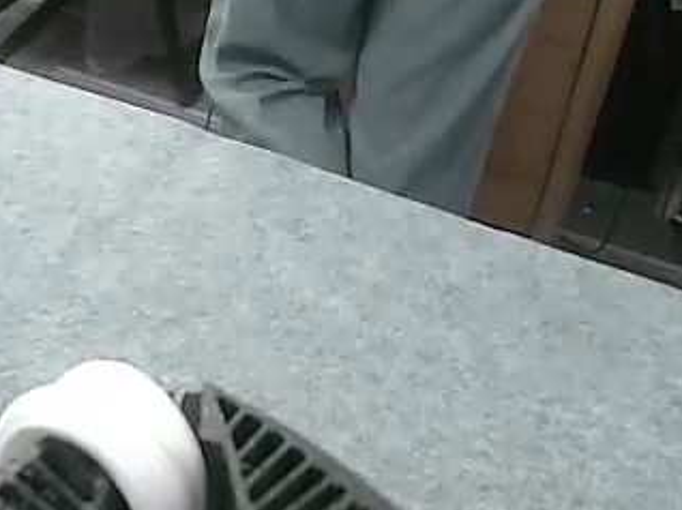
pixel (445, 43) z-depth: 98.0 centimeters
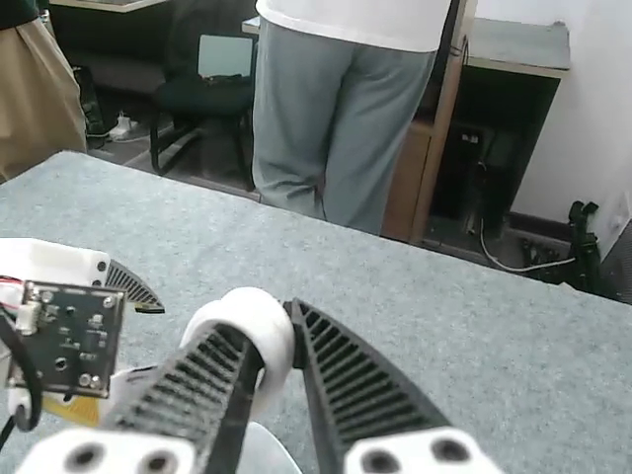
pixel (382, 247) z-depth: 60.8 centimeters
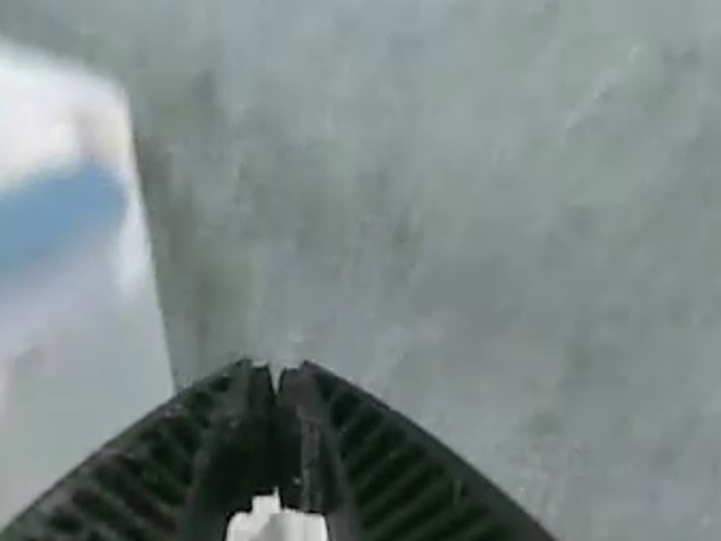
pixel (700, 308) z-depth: 25.1 centimeters
